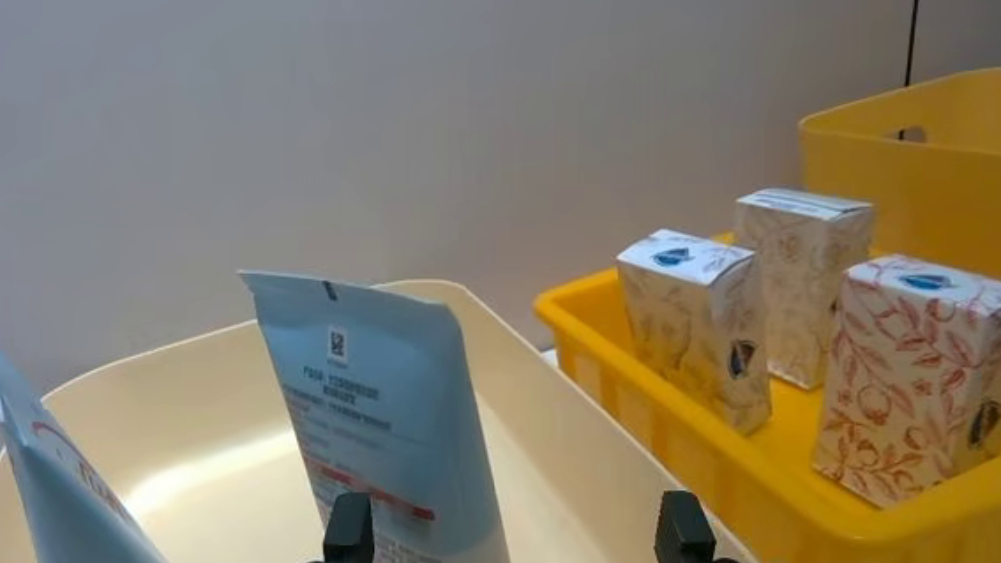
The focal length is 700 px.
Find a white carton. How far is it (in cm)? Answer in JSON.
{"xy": [692, 288], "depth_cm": 30.9}
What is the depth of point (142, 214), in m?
0.372
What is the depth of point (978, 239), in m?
0.371
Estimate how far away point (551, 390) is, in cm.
31.1
